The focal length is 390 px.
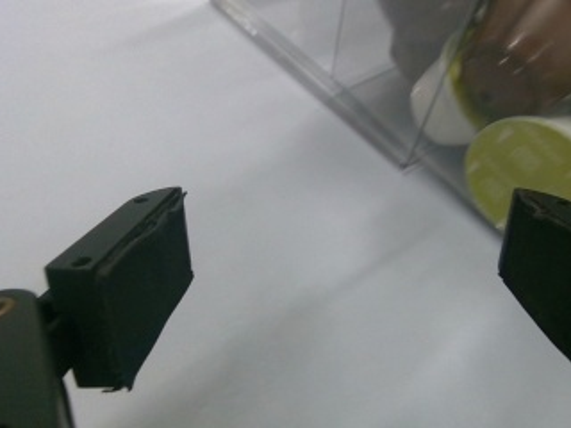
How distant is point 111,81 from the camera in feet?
0.740

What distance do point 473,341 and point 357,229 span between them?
0.065 meters

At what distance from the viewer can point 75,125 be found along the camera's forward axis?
0.206 metres

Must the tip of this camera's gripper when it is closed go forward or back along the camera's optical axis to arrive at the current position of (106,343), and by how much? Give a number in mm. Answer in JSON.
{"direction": "back", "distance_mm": 38}

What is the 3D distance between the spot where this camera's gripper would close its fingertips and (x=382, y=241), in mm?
64

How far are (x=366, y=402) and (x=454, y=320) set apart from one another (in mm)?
48

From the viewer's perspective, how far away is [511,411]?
0.130 m

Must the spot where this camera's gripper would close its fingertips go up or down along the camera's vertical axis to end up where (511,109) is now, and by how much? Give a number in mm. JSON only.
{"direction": "up", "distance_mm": 42}

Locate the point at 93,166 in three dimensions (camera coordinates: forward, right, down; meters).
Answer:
(0.191, -0.090, -0.022)

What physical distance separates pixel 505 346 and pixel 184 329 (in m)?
0.123

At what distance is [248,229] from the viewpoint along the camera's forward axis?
0.172 metres

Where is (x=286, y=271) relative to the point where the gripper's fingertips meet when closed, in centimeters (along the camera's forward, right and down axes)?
(5.1, -2.0, 2.2)

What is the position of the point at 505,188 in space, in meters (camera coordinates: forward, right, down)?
(0.152, 0.091, -0.011)

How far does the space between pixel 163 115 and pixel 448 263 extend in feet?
0.529

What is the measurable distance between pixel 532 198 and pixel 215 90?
0.180 metres

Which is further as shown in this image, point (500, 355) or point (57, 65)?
point (57, 65)

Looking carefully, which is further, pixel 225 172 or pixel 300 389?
pixel 225 172

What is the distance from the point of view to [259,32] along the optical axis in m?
0.250

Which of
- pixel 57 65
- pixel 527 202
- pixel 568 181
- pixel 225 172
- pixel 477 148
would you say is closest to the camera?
pixel 527 202

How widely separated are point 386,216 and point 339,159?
0.039 m

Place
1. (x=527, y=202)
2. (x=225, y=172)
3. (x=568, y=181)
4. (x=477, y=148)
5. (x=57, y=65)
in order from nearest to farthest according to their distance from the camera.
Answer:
(x=527, y=202), (x=568, y=181), (x=477, y=148), (x=225, y=172), (x=57, y=65)

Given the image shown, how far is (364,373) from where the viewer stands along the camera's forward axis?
5.45 inches

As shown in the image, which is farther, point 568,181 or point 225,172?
point 225,172

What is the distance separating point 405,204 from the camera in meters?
0.180

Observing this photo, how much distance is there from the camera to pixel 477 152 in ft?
0.509

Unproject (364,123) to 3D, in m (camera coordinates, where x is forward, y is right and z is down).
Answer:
(0.204, 0.043, -0.048)

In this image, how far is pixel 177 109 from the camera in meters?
0.213
